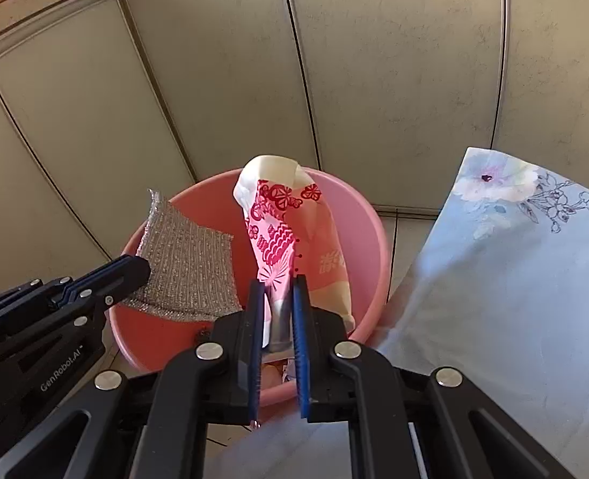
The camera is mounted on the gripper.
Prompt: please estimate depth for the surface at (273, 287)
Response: Maybe 124 mm.

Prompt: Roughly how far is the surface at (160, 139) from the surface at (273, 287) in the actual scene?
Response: roughly 772 mm

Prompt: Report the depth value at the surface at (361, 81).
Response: Roughly 579 mm from the viewpoint.

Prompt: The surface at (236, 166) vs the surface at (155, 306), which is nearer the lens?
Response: The surface at (155, 306), it seems.

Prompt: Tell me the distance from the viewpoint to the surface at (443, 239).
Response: Around 237 mm.

